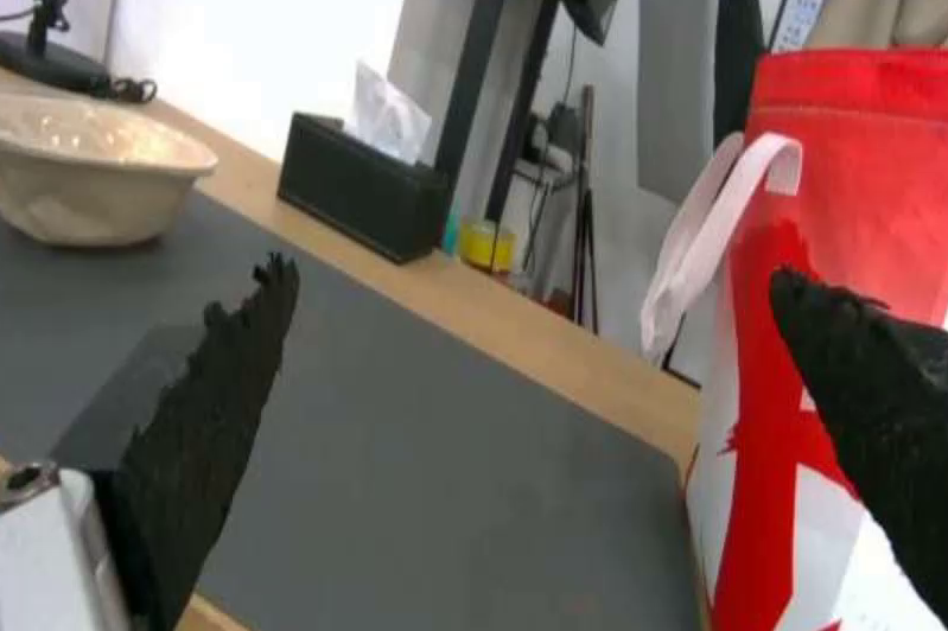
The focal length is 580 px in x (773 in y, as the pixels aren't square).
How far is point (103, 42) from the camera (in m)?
1.03
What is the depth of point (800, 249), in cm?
28.2
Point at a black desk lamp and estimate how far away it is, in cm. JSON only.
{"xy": [27, 53], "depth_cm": 81.8}
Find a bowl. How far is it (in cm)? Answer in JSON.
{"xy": [75, 170], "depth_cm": 42.5}
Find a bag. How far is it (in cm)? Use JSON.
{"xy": [910, 193], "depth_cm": 24.9}
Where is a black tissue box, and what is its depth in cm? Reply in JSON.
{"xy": [383, 202], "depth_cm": 75.8}
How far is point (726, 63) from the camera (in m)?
1.69
